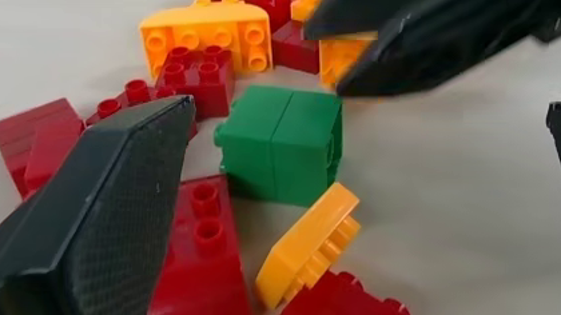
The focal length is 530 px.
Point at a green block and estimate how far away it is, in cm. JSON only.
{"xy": [279, 139], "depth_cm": 16.6}
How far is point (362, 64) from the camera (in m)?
0.160
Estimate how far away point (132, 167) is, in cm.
7.2
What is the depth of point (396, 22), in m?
0.155
